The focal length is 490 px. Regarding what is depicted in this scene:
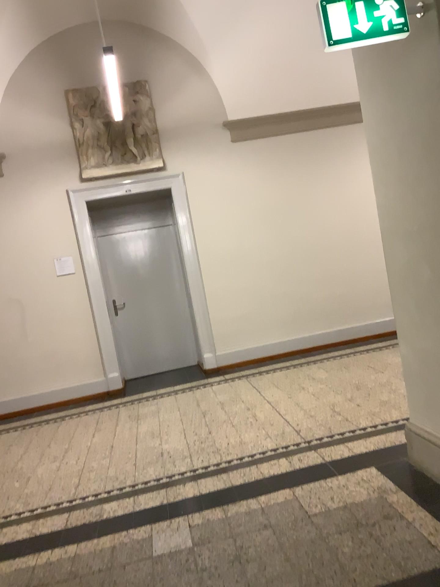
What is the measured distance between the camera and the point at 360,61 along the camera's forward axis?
101 inches

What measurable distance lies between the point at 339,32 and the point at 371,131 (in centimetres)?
66

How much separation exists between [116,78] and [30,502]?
10.9ft

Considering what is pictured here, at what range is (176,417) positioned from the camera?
445cm

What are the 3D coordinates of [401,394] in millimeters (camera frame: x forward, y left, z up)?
(4070, -1517, -893)

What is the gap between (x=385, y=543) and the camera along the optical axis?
2.13 metres

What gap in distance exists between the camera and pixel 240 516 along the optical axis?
257 cm

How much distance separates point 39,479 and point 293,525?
2.07 meters

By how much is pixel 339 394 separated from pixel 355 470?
147 centimetres

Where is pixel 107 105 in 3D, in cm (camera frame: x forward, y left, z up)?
(429, 98, 159)

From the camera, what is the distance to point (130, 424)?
177 inches

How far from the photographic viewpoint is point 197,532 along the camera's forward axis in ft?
8.17

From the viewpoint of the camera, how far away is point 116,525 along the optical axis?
2715 millimetres

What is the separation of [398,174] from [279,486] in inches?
72.1

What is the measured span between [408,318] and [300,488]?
44.1 inches

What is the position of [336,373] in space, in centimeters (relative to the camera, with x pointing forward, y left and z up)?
(498, -120, -88)

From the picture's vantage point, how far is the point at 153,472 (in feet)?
10.9

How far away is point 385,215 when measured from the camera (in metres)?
2.60
